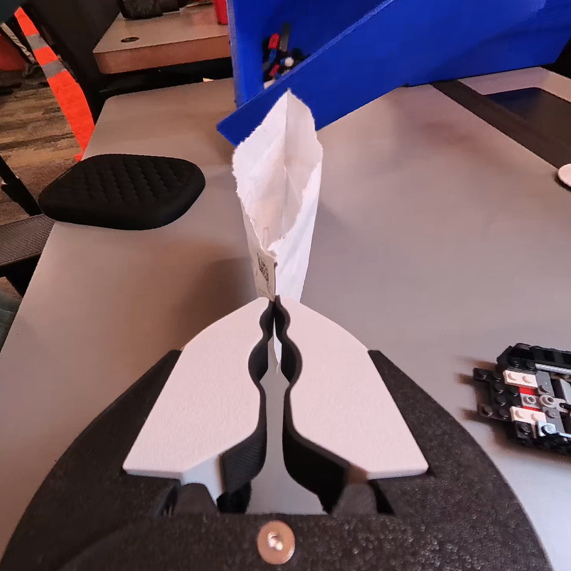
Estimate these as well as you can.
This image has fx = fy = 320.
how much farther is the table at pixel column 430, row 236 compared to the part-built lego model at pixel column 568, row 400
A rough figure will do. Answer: 121 mm.
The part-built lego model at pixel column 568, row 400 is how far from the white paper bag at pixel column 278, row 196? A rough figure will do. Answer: About 205 mm apart.
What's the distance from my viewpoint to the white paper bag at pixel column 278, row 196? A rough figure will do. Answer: Roughly 148 mm.
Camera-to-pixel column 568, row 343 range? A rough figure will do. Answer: That's 219 mm.
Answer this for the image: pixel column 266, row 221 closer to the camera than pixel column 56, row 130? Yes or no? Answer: yes
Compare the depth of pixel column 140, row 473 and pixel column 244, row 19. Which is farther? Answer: Looks like pixel column 244, row 19.
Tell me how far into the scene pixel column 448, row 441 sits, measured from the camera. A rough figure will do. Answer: About 67 mm from the camera.
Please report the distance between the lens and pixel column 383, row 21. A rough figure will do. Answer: It's about 249 mm away.
